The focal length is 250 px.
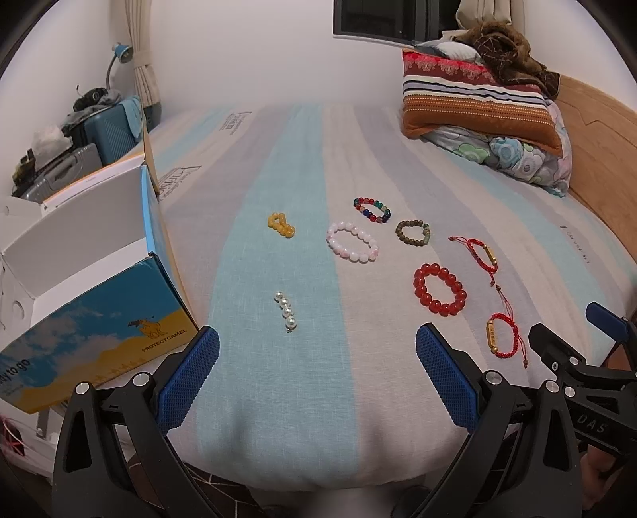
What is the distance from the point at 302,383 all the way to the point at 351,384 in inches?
1.73

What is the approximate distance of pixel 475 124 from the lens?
0.64 metres

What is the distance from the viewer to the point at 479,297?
268 mm

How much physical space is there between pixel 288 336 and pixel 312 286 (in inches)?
2.66

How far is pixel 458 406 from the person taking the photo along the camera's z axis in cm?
6.4

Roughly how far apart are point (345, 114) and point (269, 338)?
1040mm

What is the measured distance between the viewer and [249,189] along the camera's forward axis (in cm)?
45.2

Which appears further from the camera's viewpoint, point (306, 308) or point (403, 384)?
point (306, 308)

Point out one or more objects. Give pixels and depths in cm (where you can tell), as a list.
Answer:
- open blue-and-yellow box [99,331]
- pink bracelet [352,241]
- striped bed [302,168]: 53.4 cm
- short pearl strand [286,312]

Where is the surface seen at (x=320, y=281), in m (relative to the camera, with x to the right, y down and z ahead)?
(0.004, 0.022, 0.281)

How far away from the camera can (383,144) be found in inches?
28.59

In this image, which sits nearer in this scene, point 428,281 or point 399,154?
point 428,281

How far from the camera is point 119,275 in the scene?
0.13 meters

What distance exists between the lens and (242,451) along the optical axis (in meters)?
0.15

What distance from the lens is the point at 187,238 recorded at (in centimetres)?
33.3

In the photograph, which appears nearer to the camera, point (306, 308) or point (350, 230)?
point (306, 308)

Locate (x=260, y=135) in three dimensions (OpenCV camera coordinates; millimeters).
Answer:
(-193, -440, 756)

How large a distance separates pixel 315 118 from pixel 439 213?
0.75 m
